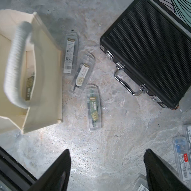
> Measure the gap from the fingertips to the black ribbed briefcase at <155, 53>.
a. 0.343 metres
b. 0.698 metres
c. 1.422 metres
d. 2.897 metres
a
